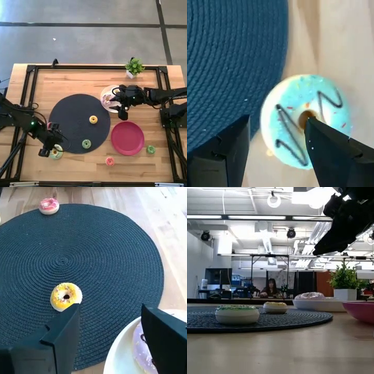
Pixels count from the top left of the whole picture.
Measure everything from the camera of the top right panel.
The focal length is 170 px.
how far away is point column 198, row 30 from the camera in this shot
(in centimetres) 15.2
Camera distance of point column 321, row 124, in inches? 3.6
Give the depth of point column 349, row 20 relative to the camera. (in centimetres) 19.8
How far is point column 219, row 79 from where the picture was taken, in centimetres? 15.7
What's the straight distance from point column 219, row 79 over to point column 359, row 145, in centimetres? 12.9
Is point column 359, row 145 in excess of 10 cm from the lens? No.
